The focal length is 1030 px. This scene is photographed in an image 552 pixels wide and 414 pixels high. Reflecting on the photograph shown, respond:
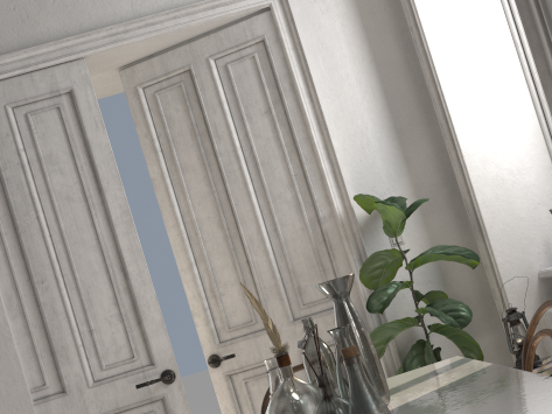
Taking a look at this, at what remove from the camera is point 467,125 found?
5493mm

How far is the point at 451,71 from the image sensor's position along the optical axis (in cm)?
553

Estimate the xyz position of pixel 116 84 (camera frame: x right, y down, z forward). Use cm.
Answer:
(-99, -77, 671)

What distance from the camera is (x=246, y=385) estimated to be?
6.08 meters

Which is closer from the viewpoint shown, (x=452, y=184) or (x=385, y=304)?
(x=385, y=304)

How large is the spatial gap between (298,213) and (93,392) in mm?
1488

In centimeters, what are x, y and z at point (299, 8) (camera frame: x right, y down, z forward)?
(14, -112, 595)

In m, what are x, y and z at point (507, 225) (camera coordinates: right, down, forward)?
(1.23, 0.10, 5.43)

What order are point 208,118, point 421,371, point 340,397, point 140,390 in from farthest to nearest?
point 208,118 > point 140,390 > point 421,371 > point 340,397

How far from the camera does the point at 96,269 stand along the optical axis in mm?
5846

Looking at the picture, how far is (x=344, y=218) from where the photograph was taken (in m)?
5.81

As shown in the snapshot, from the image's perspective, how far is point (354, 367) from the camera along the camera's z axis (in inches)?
92.4

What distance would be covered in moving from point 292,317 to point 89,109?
5.32ft

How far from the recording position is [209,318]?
242 inches

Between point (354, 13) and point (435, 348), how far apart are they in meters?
1.96

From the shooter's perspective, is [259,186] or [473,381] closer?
[473,381]

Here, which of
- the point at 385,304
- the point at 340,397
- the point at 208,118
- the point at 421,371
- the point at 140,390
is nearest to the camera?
the point at 340,397

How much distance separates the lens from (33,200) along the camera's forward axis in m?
5.86

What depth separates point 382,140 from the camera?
5859 mm

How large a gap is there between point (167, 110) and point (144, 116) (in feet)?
0.49

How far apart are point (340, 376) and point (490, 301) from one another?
327cm

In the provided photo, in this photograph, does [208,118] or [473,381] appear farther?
[208,118]

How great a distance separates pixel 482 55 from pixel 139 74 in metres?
2.05
